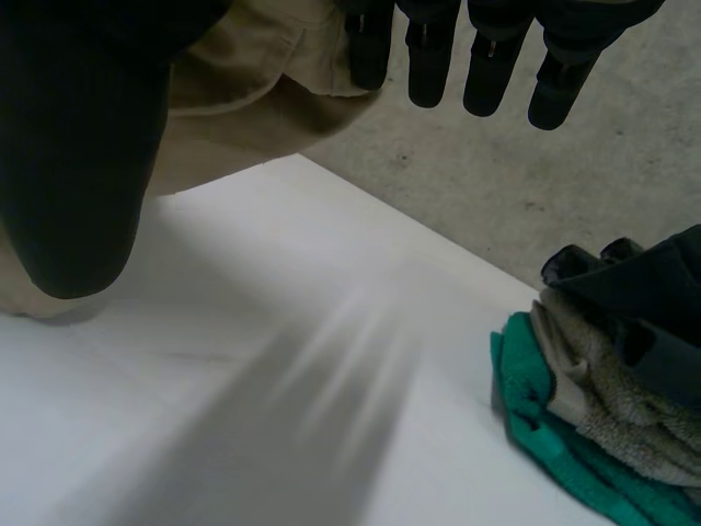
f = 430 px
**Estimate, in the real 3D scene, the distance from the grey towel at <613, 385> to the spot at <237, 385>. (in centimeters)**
23.2 cm

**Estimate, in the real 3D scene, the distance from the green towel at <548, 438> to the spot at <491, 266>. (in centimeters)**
42.0 cm

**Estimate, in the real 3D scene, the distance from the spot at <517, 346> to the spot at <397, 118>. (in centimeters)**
42.7 cm

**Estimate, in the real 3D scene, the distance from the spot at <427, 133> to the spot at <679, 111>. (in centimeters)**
32.4 cm

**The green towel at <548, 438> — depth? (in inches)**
10.9 in

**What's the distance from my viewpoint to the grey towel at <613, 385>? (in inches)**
10.6 in

